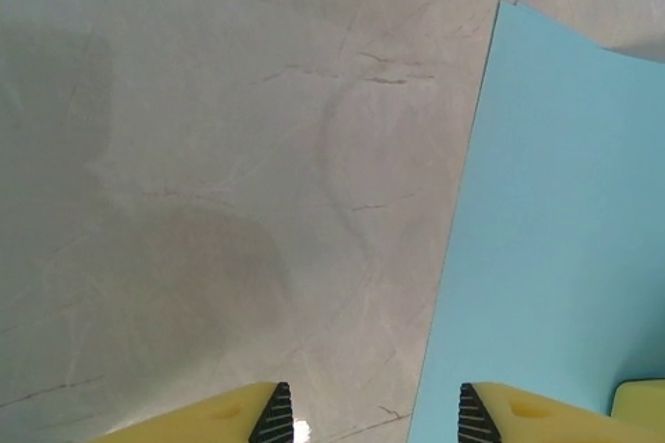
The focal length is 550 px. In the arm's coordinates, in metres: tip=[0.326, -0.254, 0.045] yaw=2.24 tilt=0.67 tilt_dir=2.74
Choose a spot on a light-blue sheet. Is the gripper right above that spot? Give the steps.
Light-blue sheet: pixel (592, 164)
Spot straight below the gripper: (300, 354)
Gap right in the picture ≈ 0.093 m
Gap up in the picture ≈ 0.036 m
Picture right, in the arm's axes = (cos(yaw), sin(yaw)) = (cos(2.24), sin(2.24)) = (-0.620, 0.784)
Picture up, in the arm's axes = (-sin(yaw), cos(yaw)) = (-0.784, -0.620)
Move = gap right × picture right + gap up × picture up = 0.093 × (-0.620, 0.784) + 0.036 × (-0.784, -0.620) = (-0.086, 0.051) m
Goal = tip + move = (0.326, -0.254) + (-0.086, 0.051) = (0.240, -0.203) m
Length of the move = √((-0.086)² + 0.051²) = 0.100 m
Lined up (within 0.02 m)? 0.100 ≥ 0.02, so no
